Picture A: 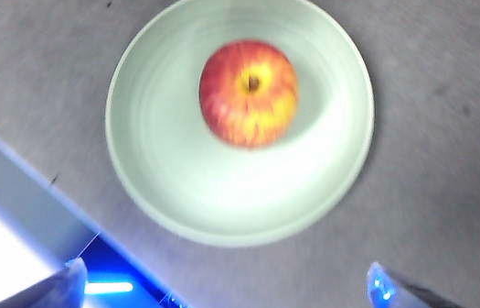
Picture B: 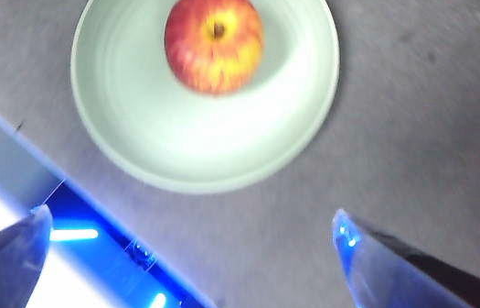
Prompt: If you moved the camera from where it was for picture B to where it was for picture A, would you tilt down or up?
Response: Up.

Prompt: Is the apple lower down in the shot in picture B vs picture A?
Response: No.

